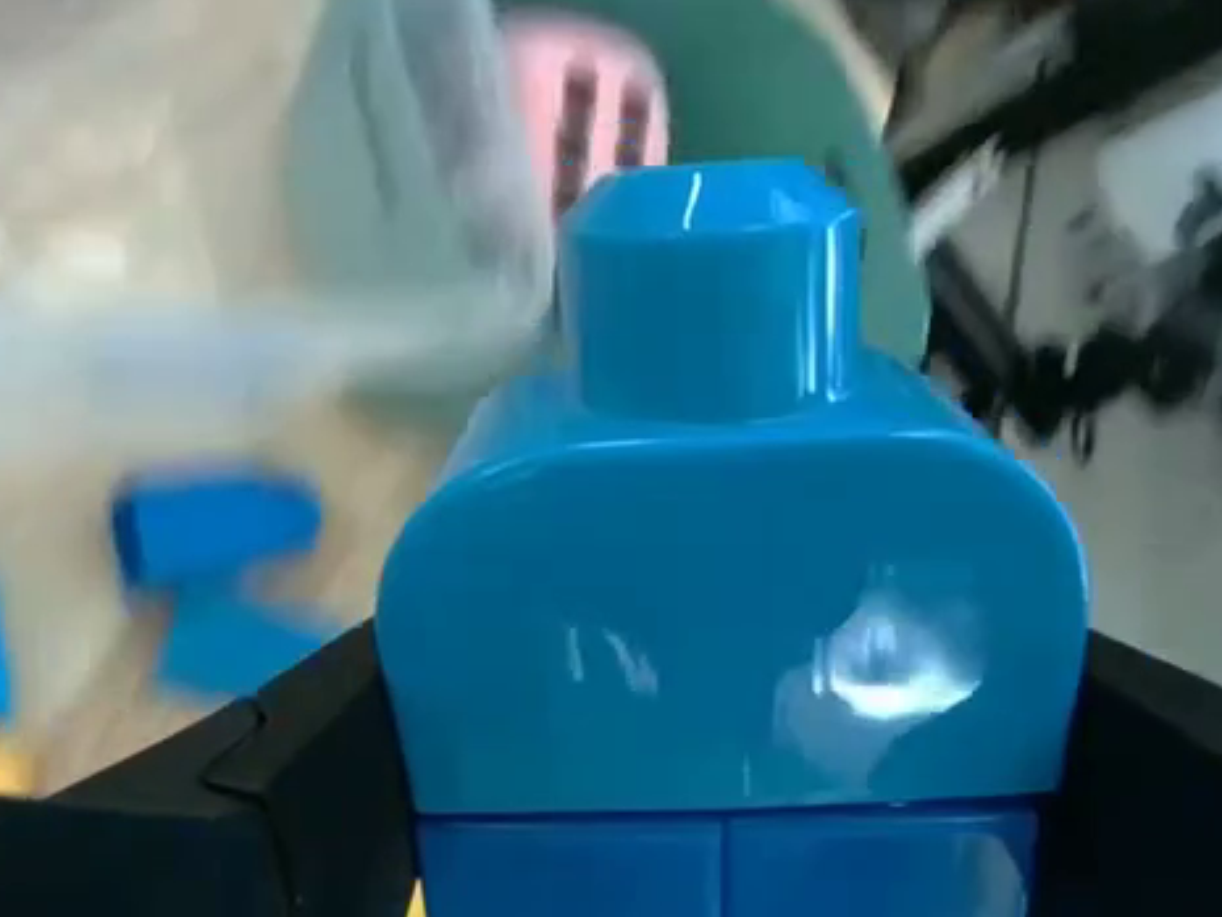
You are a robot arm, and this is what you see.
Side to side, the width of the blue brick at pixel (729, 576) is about 2 in.
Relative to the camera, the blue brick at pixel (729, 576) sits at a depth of 3 in.
